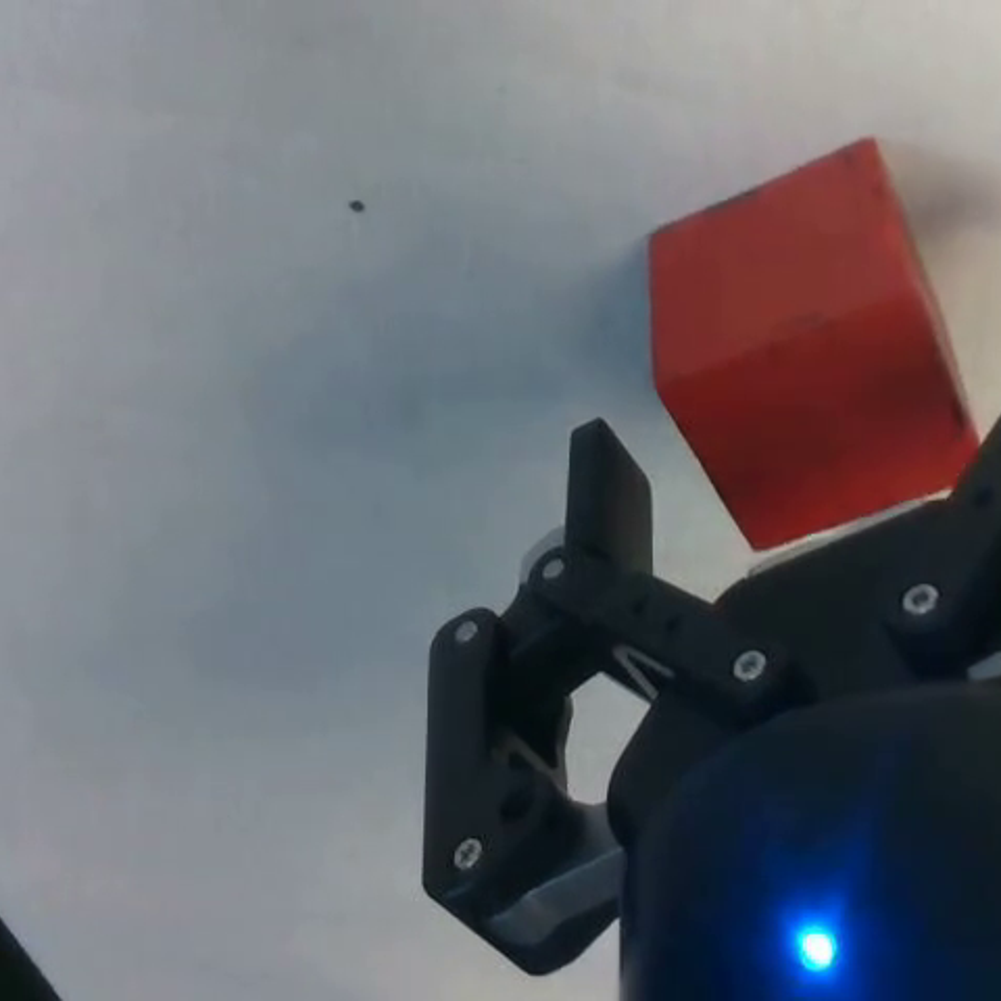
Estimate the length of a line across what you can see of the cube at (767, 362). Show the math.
Physical size ≈ 5.0 cm
Opposite edges: (661, 399), (935, 304)
Size in the image = sqrt((935 - 661)^2 + (399 - 304)^2) = 290 px
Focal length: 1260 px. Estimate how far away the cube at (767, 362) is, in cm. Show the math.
Distance = focal length * physical size / size in the image = 1260 * 5.0 / 290 = 21.7 cm
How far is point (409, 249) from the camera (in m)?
0.26
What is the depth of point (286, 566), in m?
0.33
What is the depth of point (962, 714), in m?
0.12
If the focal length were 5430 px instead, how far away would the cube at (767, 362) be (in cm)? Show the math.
Distance = focal length * physical size / size in the image = 5430 * 5.0 / 290 = 93.6 cm
